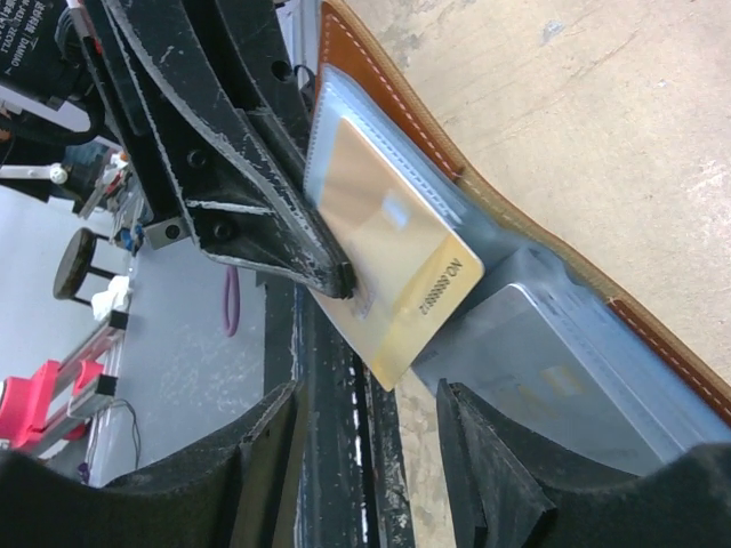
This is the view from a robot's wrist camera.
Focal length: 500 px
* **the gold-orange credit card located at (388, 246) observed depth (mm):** 131
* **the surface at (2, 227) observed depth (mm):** 2667
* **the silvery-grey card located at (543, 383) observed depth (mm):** 114
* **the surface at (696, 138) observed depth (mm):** 232
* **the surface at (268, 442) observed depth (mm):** 95
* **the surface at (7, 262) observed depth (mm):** 2594
